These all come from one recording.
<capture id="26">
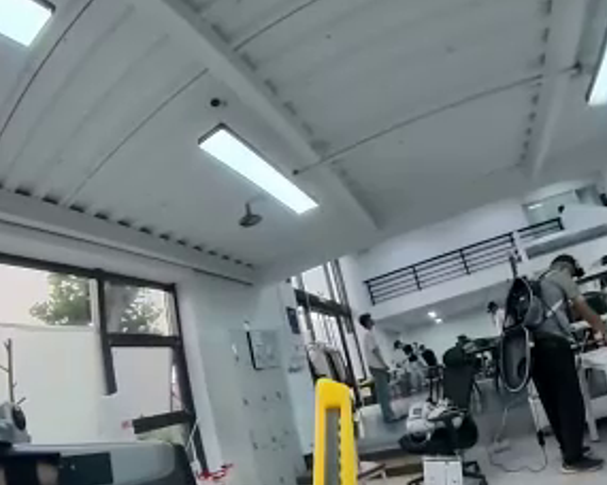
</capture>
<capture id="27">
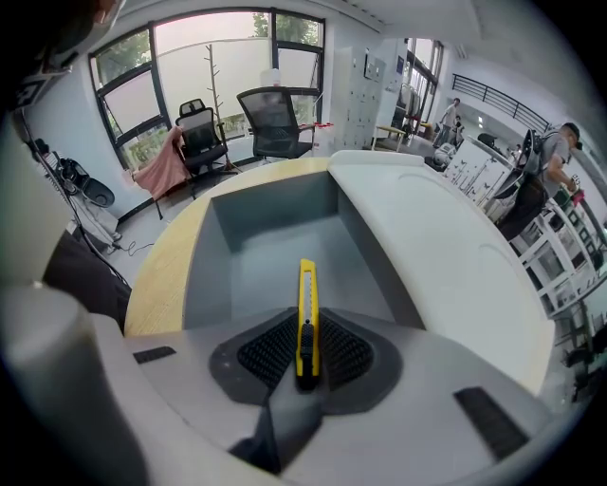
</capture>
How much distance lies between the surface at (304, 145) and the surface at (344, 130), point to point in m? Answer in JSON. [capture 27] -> {"result_m": 1.54}
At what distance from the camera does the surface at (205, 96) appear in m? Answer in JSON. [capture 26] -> {"result_m": 2.12}
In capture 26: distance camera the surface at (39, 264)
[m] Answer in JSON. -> {"result_m": 2.58}
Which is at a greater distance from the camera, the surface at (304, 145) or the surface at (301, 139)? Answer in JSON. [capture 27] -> {"result": "surface at (301, 139)"}
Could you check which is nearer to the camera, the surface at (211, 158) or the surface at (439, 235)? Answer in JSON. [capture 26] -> {"result": "surface at (211, 158)"}
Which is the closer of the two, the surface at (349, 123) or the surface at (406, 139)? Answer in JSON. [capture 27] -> {"result": "surface at (349, 123)"}
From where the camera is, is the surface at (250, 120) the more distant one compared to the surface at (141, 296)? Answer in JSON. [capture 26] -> {"result": false}
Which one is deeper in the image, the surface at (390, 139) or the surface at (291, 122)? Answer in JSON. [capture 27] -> {"result": "surface at (390, 139)"}
